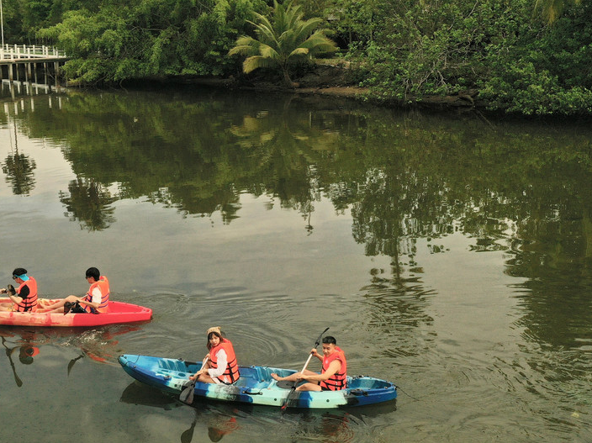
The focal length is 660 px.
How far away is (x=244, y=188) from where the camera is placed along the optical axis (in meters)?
20.4

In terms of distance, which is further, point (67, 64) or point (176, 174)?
point (67, 64)

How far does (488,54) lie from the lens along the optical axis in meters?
34.2

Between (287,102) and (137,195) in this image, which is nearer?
(137,195)

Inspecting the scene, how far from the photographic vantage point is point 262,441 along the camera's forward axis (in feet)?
26.8

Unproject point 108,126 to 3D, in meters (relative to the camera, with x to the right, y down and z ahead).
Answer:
(-9.28, -4.71, 32.06)

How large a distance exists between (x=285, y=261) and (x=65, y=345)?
4955mm

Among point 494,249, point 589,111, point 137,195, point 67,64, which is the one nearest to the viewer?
point 494,249

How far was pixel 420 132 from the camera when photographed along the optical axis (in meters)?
30.6

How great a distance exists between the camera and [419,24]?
1427 inches

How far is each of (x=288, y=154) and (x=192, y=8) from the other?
87.4 feet

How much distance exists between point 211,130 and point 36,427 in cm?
2397

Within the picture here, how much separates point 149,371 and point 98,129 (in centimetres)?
2402

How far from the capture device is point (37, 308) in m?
11.0

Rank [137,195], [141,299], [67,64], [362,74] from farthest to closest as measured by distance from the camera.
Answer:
1. [67,64]
2. [362,74]
3. [137,195]
4. [141,299]

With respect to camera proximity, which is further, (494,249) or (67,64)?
(67,64)

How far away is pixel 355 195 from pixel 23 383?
39.1 feet

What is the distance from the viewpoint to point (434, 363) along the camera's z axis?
9701 mm

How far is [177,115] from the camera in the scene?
1444 inches

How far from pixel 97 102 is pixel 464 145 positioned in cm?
2620

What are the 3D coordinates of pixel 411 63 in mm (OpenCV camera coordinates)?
(6057, -8322, 34905)

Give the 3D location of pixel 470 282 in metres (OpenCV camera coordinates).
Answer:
(3.32, 1.17, 12.75)

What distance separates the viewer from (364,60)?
3754 cm
